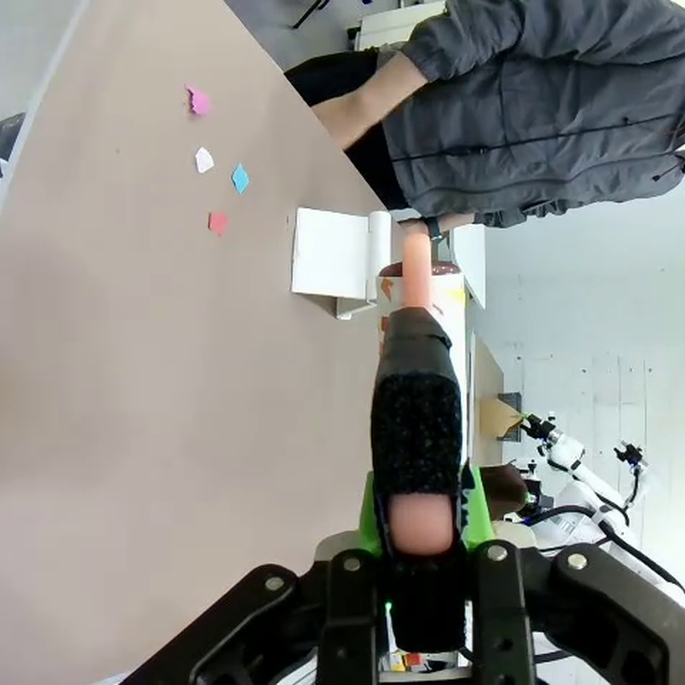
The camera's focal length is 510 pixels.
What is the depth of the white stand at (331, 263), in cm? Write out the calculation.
True size ~ 10.4 cm
Edges: (292, 262), (384, 266)
Apparent size = sqrt((384 - 292)**2 + (266 - 262)**2) = 92 px
Distance from the camera = focal length * true size / apparent size = 510 * 10.4 / 92 = 57.7 cm
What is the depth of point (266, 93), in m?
0.493
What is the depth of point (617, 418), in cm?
385.0
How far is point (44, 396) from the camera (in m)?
0.268
